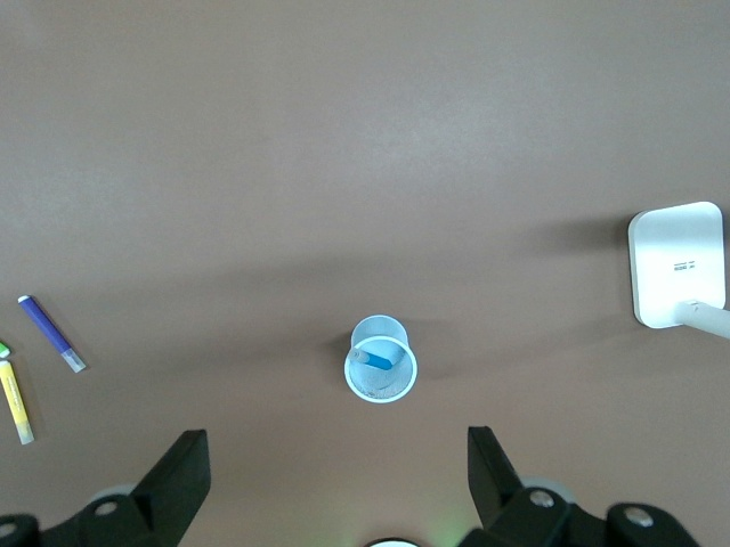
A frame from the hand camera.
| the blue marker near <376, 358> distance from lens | 612 millimeters. |
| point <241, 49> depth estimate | 570 millimeters. |
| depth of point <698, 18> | 557 millimeters. |
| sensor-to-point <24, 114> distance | 587 millimeters. |
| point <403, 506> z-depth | 692 millimeters. |
